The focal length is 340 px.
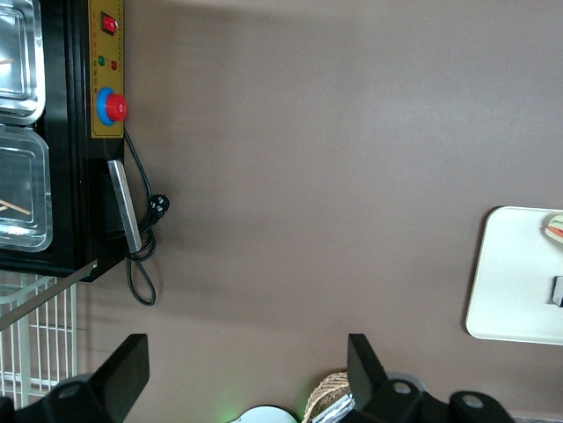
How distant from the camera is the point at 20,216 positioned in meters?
0.494

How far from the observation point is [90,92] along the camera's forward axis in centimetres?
47.6

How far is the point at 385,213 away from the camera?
1.965 ft

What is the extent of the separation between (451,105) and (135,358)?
1.944ft

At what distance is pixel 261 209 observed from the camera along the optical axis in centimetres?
61.2

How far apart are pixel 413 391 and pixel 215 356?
0.654 meters

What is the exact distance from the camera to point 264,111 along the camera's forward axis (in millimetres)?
577

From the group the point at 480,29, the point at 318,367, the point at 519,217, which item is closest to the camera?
the point at 480,29

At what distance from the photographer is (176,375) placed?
69.4 cm

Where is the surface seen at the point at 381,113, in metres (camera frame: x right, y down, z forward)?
(0.162, -0.171, 0.567)

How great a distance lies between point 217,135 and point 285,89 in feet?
0.455

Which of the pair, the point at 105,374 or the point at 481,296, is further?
the point at 481,296

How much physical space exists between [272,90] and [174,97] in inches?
6.60

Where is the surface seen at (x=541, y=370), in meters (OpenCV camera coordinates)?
(0.486, 0.291, 0.642)

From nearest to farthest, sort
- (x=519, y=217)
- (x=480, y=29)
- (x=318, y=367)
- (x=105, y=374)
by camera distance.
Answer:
(x=105, y=374) → (x=480, y=29) → (x=519, y=217) → (x=318, y=367)

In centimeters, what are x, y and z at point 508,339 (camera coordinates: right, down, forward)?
(41.8, 23.0, 63.2)

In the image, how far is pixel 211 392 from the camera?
0.694m

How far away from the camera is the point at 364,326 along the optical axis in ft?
2.112

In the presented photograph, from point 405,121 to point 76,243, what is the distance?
1.789 feet

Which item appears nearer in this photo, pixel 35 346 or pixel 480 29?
pixel 480 29

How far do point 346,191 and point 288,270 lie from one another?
0.582ft

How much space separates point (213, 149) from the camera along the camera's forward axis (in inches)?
23.41

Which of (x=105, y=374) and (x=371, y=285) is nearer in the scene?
(x=105, y=374)
